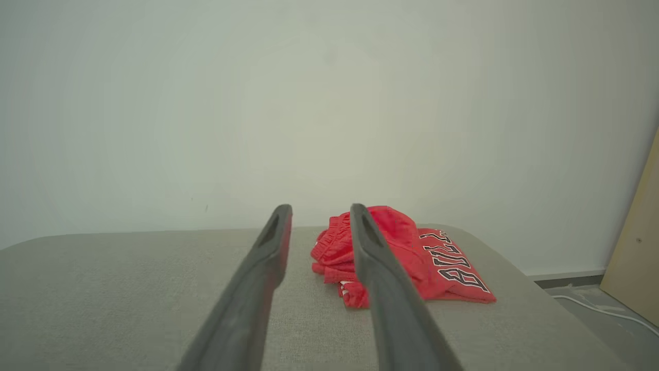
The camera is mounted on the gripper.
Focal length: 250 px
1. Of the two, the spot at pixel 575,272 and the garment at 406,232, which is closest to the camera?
garment at 406,232
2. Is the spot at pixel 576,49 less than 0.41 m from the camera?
nope
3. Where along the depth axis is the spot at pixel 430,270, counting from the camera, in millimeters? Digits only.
344
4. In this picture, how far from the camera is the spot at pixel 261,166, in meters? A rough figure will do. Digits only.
0.65
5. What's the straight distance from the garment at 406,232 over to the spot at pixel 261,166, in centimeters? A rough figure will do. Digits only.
43
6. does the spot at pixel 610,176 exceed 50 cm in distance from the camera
yep
